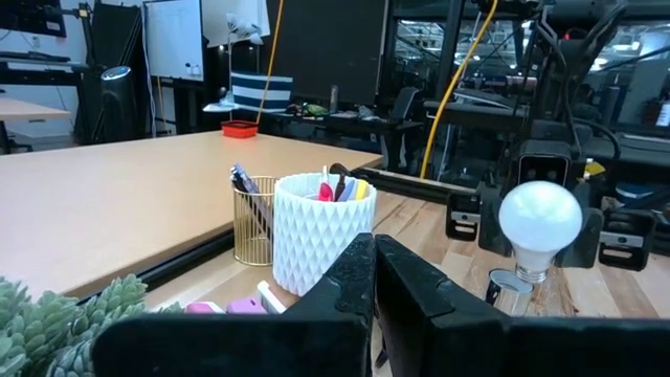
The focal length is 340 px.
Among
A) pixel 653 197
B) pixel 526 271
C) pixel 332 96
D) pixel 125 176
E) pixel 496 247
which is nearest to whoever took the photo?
pixel 526 271

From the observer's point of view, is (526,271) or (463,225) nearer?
(526,271)

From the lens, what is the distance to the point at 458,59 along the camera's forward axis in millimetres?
1243

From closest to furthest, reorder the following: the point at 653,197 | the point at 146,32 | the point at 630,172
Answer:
the point at 653,197 → the point at 630,172 → the point at 146,32

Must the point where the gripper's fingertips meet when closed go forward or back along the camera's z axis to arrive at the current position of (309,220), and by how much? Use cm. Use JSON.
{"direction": "forward", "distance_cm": 24.2}

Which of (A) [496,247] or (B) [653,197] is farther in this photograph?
(B) [653,197]

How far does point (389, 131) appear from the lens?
8.095 feet

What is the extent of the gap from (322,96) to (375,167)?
1969 mm

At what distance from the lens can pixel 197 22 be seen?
4.69m

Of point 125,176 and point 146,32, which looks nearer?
point 125,176

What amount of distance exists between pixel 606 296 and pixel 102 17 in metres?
6.08

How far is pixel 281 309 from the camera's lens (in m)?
0.32

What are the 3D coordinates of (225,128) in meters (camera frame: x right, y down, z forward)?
(-0.465, -0.266, 1.395)

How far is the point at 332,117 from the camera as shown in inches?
100.54

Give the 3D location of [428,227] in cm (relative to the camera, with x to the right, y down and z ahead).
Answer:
(16.6, 6.5, 62.0)

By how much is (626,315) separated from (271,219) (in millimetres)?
449

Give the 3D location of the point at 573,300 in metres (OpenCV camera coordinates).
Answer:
(0.302, 0.138, 0.429)

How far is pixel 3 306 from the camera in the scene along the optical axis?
0.499ft

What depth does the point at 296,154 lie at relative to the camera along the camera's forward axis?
113.6 centimetres

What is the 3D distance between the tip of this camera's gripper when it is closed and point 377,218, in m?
0.54

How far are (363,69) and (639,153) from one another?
2.26 m

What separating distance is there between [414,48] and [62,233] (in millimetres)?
3316

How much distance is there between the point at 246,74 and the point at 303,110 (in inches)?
20.62

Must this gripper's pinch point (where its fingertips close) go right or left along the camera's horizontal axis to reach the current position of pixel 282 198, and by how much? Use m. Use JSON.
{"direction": "left", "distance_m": 0.070}

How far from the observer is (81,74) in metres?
2.92

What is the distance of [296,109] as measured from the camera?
9.242 feet

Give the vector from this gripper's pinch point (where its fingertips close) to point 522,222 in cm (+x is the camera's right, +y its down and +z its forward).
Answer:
(13.5, 0.5, 15.5)
